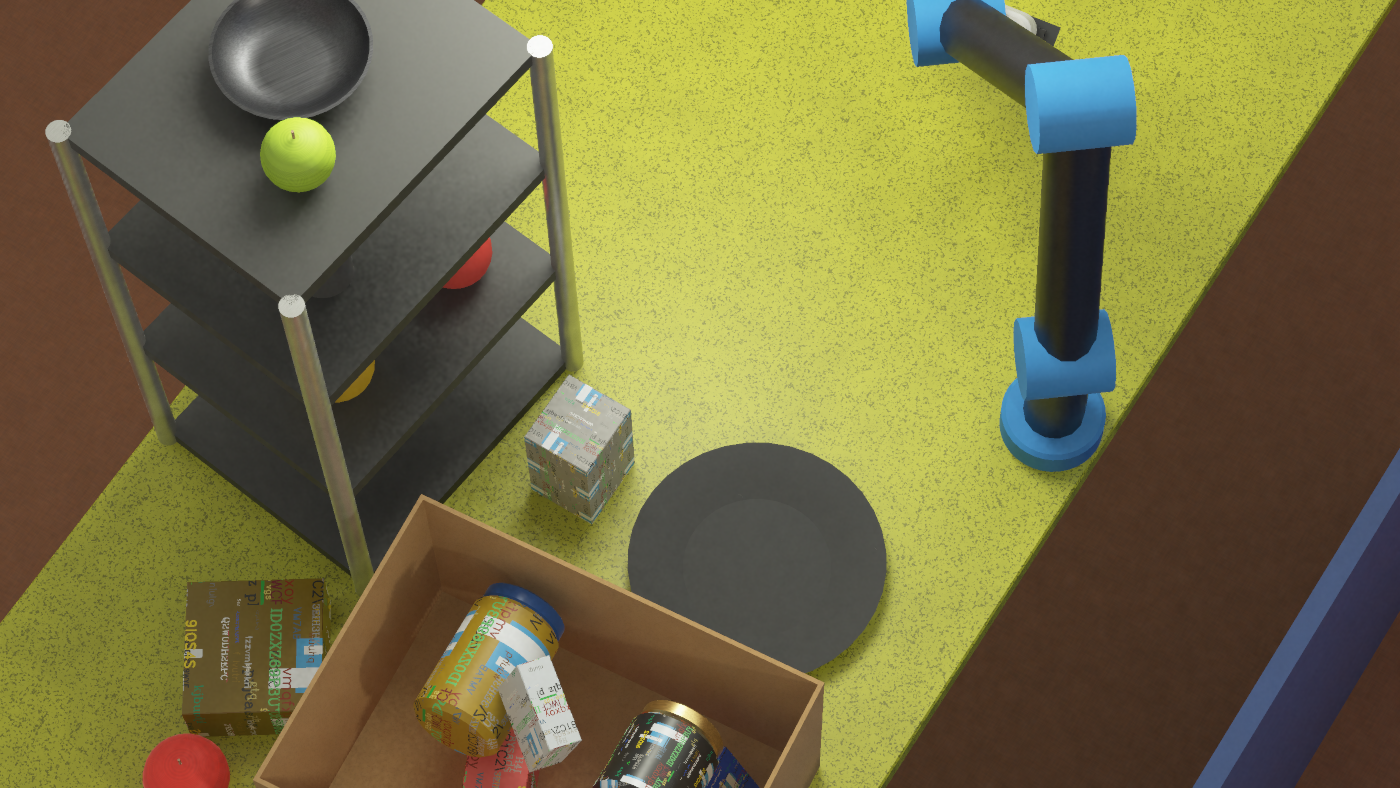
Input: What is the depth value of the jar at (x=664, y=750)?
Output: About 3.03 meters
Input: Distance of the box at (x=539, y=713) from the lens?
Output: About 2.98 meters
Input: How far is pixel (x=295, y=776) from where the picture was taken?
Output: About 3.08 meters
